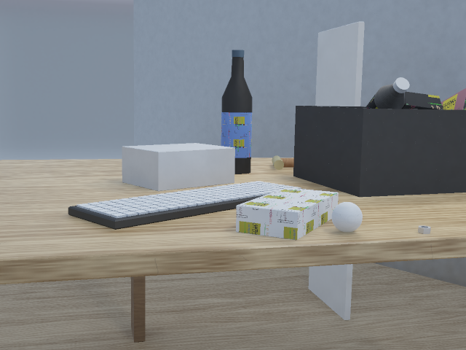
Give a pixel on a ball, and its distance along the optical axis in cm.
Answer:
[346, 216], 78.0 cm

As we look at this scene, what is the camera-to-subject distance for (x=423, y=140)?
112.7cm

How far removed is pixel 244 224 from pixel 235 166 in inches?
24.28

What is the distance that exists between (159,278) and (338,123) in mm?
2593

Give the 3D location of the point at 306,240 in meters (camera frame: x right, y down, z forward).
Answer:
(0.097, 0.086, 0.752)

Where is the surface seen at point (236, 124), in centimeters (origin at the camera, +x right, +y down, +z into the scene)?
(0.8, -12.3, 137.9)

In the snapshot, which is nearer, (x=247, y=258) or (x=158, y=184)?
(x=247, y=258)

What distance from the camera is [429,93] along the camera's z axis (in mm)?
3575

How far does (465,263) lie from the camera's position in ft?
11.44

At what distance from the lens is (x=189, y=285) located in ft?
11.24

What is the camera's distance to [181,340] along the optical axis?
8.701 feet

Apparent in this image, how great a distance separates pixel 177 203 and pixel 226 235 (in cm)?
16.5

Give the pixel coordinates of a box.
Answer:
(178, 165)

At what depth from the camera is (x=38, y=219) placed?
0.84m

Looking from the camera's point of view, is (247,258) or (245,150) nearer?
(247,258)

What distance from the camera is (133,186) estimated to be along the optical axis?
3.859 feet

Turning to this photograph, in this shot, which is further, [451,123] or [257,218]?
[451,123]

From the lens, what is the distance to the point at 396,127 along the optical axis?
110.3 cm

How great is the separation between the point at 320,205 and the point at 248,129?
59.1cm
